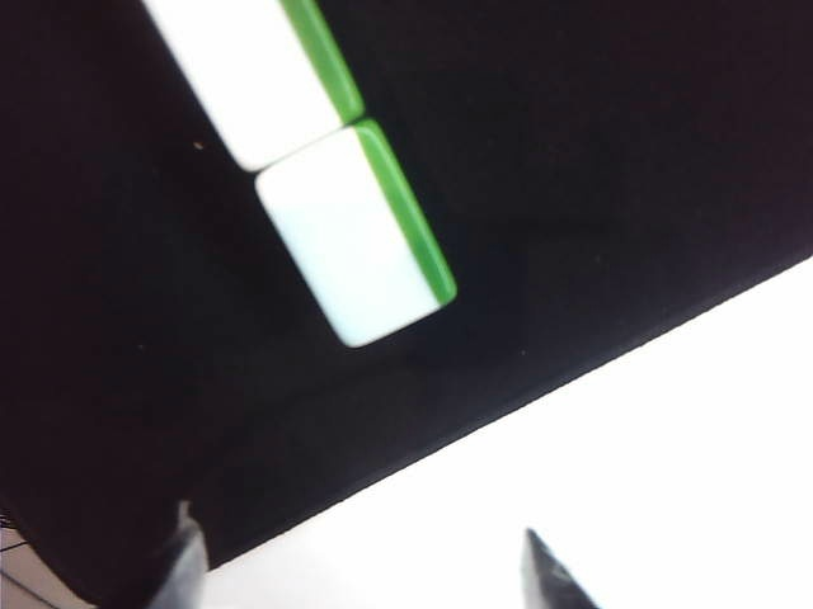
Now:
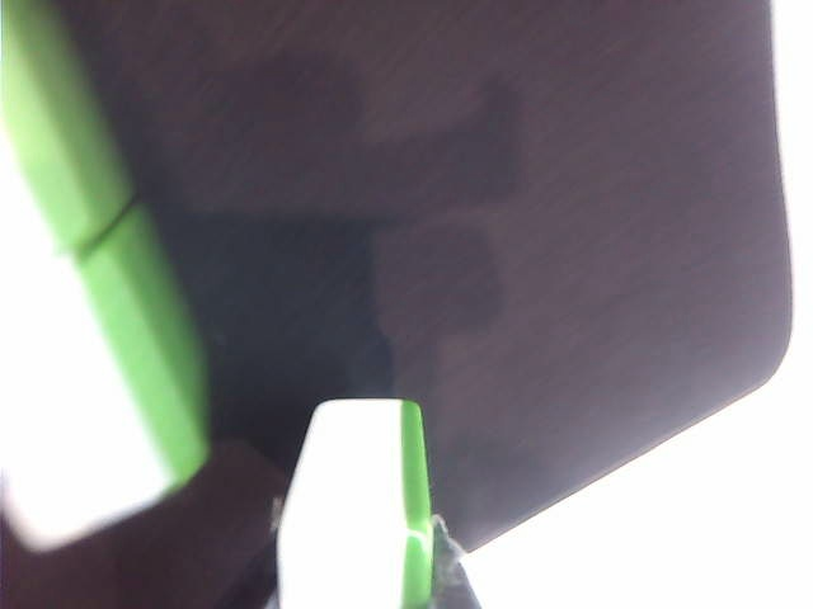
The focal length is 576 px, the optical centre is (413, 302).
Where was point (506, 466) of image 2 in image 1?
[677, 241]
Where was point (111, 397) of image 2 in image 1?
[274, 30]
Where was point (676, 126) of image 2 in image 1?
out of view
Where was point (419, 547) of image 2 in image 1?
moved
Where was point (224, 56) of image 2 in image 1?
out of view
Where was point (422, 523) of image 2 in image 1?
moved
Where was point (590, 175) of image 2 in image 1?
out of view
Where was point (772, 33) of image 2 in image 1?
out of view
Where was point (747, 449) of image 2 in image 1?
out of view
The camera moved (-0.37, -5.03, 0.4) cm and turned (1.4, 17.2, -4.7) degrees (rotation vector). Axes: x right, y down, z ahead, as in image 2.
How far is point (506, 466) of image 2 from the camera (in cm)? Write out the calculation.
Match in image 1: (677, 241)
Lens distortion: small
Without the rotation = (677, 241) rotated by (-1.4, -17.2, 4.7) degrees = (491, 273)
Disparity in y = 273 - 466 = -193 px
Pixels from centre = 273 - 302 = -29 px
Depth = (focal length · move down - pixels from centre · move ahead) / disparity = (576 · (-5.03) - (-29) · 0.4) / (-193) = (-2897.28 - (-11.6)) / (-193) = -2885.68 / (-193) = 15.0 cm
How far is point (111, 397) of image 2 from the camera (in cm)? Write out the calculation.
Match in image 1: (274, 30)
Lens distortion: small
Without the rotation = (274, 30) rotated by (-1.4, -17.2, 4.7) degrees = (100, -4)
Disparity in y = -4 - 397 = -401 px
Pixels from centre = -4 - 302 = -306 px
Depth = (focal length · move down - pixels from centre · move ahead) / disparity = (576 · (-5.03) - (-306) · 0.4) / (-401) = (-2897.28 - (-122.4)) / (-401) = -2774.88 / (-401) = 6.9 cm
